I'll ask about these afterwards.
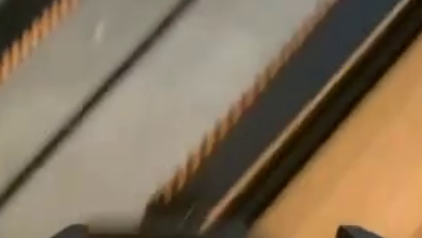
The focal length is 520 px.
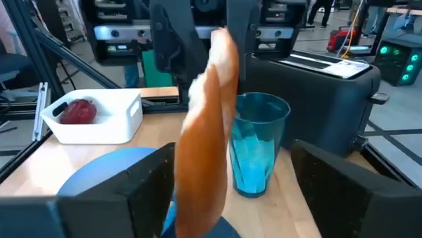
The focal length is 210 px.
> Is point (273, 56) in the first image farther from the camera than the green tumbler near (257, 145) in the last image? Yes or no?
Yes
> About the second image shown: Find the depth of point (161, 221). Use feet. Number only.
0.3
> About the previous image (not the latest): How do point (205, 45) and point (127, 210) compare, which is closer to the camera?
point (127, 210)
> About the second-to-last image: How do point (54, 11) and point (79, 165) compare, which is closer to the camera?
point (79, 165)
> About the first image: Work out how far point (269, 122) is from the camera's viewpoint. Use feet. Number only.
5.0
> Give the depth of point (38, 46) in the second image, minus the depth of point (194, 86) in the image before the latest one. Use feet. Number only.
-3.9
